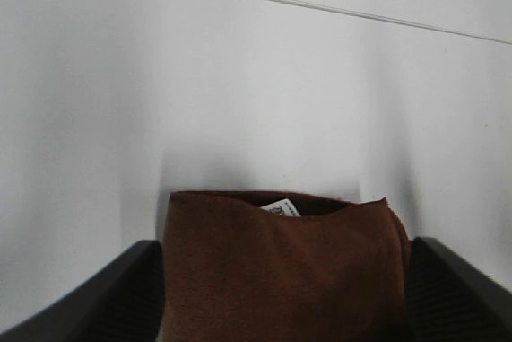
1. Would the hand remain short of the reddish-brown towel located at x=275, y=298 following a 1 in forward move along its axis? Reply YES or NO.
YES.
